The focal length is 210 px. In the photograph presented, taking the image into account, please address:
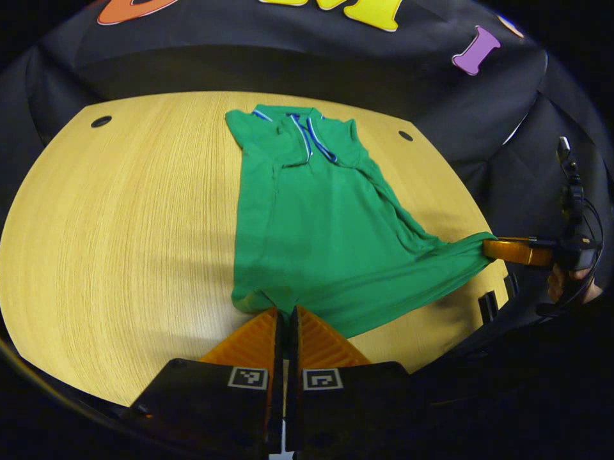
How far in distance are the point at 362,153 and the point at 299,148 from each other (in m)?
0.12

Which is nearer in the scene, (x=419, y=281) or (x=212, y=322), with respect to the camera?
(x=212, y=322)

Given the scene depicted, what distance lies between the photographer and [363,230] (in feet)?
0.87

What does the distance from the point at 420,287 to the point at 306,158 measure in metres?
0.26

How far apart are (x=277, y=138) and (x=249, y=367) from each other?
1.101 feet

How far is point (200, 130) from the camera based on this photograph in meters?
0.28

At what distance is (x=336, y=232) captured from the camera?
0.25 m

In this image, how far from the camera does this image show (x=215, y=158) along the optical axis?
26.0 centimetres

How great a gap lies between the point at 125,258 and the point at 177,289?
0.08 metres

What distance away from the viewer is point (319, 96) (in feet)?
1.42

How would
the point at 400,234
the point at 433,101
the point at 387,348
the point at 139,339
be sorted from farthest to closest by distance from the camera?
the point at 433,101
the point at 400,234
the point at 387,348
the point at 139,339

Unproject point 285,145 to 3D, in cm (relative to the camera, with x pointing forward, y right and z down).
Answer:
(30.0, -3.2, -15.2)

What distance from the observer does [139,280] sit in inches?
6.17

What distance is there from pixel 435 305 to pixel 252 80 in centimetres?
62.5

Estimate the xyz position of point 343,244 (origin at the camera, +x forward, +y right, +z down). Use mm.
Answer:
(245, 45, 20)

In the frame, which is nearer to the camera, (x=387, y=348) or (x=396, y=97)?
(x=387, y=348)

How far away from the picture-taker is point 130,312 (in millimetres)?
137

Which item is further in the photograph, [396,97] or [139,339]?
[396,97]

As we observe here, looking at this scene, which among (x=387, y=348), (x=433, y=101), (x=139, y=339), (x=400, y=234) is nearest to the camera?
(x=139, y=339)

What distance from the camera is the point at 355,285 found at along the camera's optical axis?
21.3 centimetres

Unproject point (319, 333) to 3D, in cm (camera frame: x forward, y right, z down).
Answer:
(10.8, 0.8, 7.0)

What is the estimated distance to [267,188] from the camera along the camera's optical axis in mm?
253

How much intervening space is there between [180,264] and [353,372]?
19.3 cm
